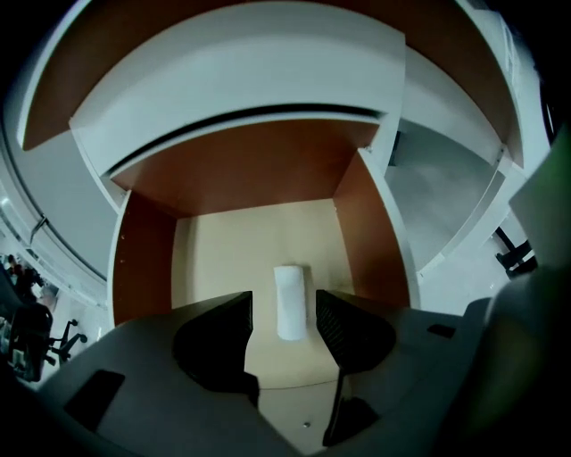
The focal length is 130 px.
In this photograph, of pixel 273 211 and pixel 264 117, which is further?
pixel 273 211

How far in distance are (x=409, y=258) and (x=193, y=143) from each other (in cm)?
20.9

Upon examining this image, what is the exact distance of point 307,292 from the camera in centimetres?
17.4

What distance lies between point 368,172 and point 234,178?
0.15 meters

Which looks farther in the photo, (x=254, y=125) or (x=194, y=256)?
(x=194, y=256)

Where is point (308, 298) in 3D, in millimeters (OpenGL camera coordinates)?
(31, -96, -171)

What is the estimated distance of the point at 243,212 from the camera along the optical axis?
0.717 feet

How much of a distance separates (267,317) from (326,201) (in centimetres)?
19.9

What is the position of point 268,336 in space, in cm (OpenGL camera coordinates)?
(-2.5, -15.3, -15.9)

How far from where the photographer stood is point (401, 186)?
0.44 meters

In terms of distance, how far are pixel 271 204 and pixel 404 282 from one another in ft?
0.65

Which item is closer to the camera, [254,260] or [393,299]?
[393,299]

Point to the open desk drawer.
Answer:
[143,259]

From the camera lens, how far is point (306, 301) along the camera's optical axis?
0.17 m

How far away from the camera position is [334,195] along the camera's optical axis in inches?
8.15

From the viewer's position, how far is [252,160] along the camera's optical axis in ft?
0.42

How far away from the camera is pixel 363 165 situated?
11.7cm

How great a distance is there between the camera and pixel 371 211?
0.389 feet

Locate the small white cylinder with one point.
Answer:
[290,286]
